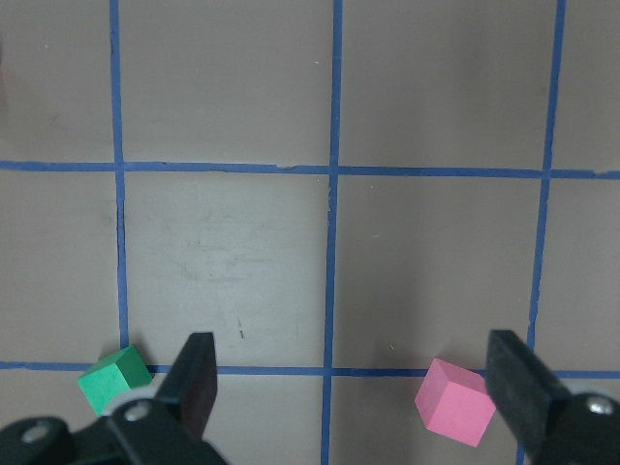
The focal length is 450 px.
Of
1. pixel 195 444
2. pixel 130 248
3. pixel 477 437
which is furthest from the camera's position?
pixel 130 248

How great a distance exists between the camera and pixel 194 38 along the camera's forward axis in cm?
48.5

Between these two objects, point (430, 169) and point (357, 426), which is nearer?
point (430, 169)

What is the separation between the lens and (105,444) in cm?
9.4

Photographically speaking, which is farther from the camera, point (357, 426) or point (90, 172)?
point (357, 426)

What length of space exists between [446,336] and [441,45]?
1.077 ft

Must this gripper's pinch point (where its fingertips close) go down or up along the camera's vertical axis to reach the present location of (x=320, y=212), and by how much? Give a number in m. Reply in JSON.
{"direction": "up", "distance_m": 0.060}

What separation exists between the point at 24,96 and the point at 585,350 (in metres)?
0.700

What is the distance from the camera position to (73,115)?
19.45 inches

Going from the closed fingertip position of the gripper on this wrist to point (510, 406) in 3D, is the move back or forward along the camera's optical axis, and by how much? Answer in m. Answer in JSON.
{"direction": "back", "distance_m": 0.033}

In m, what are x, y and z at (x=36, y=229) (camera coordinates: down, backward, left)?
(-0.002, -0.510, 0.317)

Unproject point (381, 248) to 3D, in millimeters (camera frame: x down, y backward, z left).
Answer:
(20, -517, -72)

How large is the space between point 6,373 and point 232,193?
1.130 ft

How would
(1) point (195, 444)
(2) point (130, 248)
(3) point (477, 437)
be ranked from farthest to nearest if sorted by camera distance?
(2) point (130, 248) > (3) point (477, 437) > (1) point (195, 444)

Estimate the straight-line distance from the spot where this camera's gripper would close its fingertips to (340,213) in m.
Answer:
0.357

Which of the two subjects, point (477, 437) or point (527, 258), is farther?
point (527, 258)

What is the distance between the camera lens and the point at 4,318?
1.715 ft

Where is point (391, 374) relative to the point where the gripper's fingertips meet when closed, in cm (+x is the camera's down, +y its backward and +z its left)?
(13.1, -37.8, -7.6)

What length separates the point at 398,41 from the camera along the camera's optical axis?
488mm

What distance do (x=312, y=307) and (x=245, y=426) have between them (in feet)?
0.552

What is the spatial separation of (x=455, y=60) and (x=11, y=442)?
507mm

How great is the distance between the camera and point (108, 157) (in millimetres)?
500

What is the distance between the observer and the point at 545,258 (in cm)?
52.0

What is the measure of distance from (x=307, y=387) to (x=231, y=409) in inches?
3.75

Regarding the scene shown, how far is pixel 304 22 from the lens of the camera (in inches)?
19.06

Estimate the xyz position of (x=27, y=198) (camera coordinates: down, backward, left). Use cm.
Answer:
(-3.7, -50.5, 32.4)

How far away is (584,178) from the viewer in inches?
20.05
